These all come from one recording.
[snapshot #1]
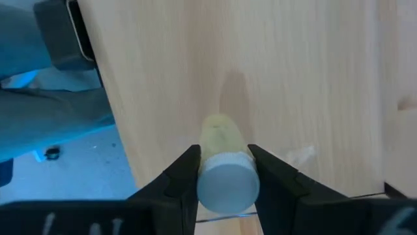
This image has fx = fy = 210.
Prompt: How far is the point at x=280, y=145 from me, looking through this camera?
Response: 0.161 m

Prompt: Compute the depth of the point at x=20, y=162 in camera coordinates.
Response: 1.134 m

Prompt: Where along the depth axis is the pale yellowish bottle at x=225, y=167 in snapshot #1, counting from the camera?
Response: 0.079 m

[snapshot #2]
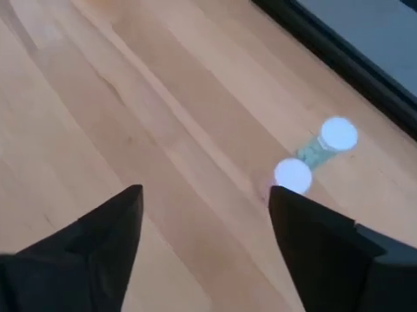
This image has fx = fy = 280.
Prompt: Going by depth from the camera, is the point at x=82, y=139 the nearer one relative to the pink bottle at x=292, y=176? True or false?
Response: false

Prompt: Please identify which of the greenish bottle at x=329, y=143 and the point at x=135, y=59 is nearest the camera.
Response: the greenish bottle at x=329, y=143

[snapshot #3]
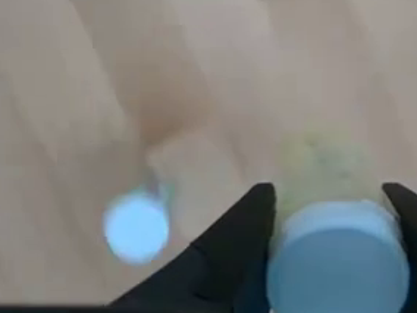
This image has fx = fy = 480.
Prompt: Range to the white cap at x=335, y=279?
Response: 0.082 m

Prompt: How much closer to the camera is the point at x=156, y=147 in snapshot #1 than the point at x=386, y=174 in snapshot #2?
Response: 0.108 m

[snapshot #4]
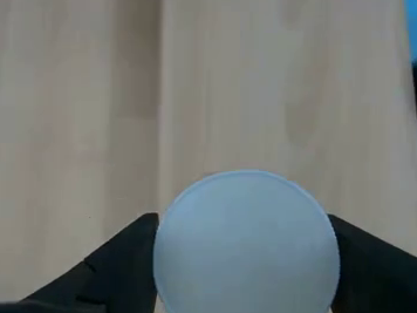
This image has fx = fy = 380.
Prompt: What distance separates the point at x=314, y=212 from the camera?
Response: 0.091 m

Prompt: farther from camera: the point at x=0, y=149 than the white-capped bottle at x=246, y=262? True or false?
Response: true

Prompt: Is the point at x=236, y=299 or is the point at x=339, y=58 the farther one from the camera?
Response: the point at x=339, y=58

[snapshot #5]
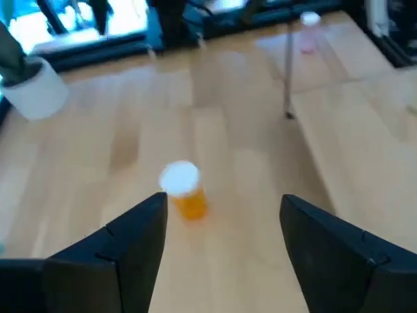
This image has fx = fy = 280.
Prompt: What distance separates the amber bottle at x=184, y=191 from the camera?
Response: 0.298 m

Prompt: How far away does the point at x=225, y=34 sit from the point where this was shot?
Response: 0.603 m

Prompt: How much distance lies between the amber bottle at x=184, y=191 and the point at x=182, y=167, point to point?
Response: 0.032 m

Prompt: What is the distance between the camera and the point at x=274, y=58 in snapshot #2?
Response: 0.313 m

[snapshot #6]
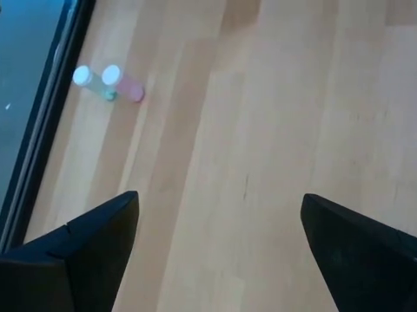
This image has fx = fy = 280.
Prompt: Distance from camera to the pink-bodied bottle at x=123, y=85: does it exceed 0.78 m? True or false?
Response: false

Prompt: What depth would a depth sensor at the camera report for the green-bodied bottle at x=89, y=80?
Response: 0.359 m

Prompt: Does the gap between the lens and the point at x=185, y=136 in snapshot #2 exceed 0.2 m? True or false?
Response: true

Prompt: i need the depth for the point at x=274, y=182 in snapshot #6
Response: 0.310 m

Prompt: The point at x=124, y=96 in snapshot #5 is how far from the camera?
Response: 0.533 m

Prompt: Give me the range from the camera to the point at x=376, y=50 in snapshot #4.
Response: 0.302 m

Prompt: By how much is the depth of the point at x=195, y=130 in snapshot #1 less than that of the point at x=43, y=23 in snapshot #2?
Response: 0.154 m

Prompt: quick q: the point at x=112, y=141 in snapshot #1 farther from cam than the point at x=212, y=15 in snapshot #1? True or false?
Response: true

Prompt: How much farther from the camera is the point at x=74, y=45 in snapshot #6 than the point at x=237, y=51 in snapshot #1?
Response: 0.308 m

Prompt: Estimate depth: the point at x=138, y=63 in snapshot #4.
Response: 0.336 m

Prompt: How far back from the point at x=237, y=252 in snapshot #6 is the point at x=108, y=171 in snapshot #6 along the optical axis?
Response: 0.082 m

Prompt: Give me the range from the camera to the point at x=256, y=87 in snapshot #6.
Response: 0.342 m

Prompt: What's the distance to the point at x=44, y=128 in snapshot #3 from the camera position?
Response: 0.263 m

